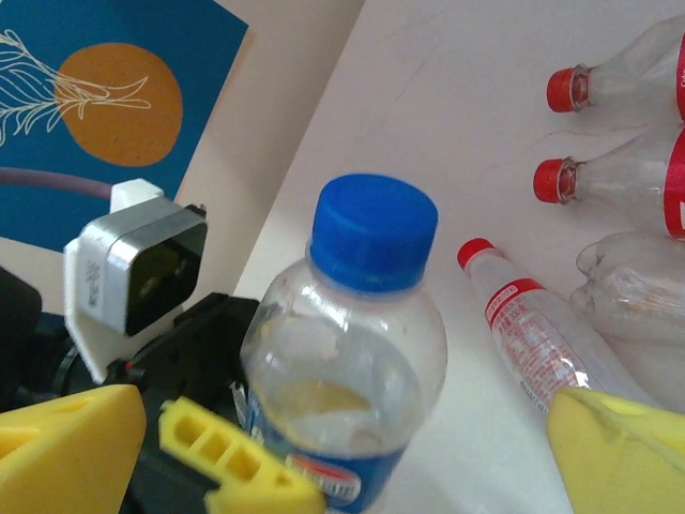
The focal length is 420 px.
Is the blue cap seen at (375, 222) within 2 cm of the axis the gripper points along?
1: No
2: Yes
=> 1
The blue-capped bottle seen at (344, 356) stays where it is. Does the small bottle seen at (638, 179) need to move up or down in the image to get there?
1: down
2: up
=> 1
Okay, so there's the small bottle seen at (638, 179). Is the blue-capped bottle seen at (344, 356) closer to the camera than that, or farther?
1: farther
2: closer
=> 2
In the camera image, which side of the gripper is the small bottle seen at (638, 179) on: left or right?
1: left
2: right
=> 2
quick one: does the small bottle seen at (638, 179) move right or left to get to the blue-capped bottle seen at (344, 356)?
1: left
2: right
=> 1
